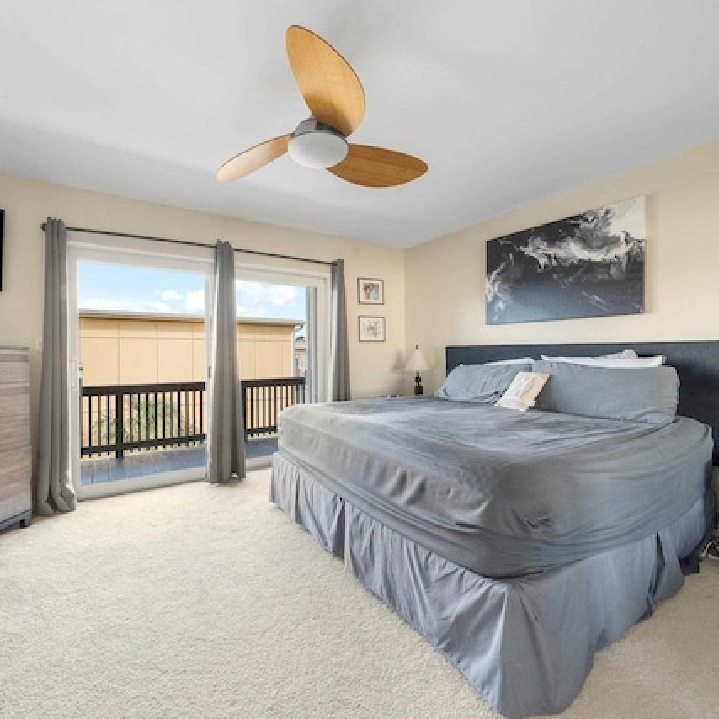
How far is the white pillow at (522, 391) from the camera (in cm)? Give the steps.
Opposite edges: (495, 405), (549, 374)
Physical size: about 44.3 cm
Size in the image = sqrt((549 - 495)^2 + (405 - 374)^2) = 62 px
Focal length: about 380 px
Distance from the camera = focal length * physical size / size in the image = 380 * 44.3 / 62 = 271.5 cm
